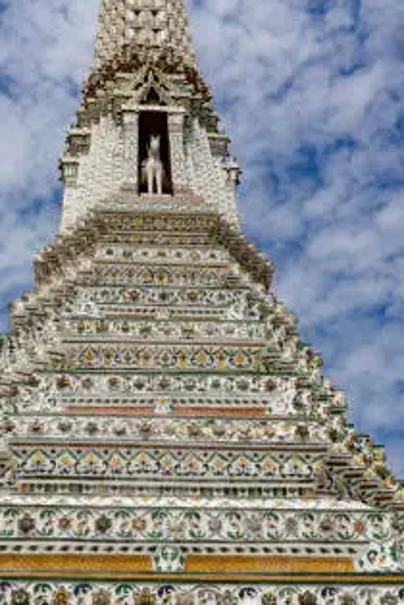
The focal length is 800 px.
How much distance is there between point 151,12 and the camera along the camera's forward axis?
28.6 m

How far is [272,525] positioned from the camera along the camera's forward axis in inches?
373

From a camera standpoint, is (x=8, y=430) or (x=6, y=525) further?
(x=8, y=430)

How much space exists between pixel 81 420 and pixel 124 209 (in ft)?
26.7

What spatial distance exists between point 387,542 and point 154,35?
22.1 metres

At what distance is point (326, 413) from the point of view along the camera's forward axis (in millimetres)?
13566

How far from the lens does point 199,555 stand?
9.09 meters

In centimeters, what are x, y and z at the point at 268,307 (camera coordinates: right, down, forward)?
(131, 12, 1610)

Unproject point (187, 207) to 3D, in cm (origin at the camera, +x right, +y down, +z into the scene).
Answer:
(-35, -213, 1860)

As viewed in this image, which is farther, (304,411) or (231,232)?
(231,232)

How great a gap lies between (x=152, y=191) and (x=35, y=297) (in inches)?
237

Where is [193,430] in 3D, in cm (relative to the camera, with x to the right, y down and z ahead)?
(-12, 185, 1146)

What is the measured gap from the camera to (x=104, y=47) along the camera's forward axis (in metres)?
29.0

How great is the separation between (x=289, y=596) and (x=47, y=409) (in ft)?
17.1

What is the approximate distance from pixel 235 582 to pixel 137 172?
15.7 metres

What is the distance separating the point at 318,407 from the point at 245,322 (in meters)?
2.17

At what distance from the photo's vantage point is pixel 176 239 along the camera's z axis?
703 inches

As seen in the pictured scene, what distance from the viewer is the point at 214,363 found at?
43.9 feet

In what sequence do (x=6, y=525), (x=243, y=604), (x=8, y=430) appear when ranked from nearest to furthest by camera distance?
1. (x=243, y=604)
2. (x=6, y=525)
3. (x=8, y=430)

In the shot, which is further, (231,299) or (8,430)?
(231,299)

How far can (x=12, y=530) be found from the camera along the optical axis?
902cm

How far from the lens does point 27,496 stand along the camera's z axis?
1006 centimetres

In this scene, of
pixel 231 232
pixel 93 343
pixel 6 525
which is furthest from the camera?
pixel 231 232
